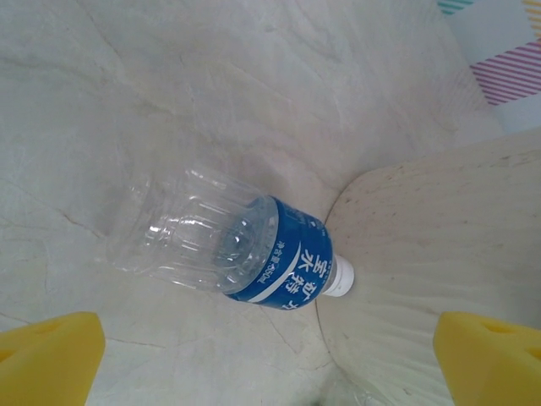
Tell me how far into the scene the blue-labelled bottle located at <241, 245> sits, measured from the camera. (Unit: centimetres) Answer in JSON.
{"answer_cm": 19.0}
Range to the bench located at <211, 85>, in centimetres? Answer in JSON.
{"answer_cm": 23.4}
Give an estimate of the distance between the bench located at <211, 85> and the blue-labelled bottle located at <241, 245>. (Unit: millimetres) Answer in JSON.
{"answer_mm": 119}
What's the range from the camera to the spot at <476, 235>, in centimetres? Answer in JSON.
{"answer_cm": 17.8}
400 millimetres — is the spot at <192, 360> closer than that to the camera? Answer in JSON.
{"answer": true}
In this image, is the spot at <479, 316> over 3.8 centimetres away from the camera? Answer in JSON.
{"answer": true}
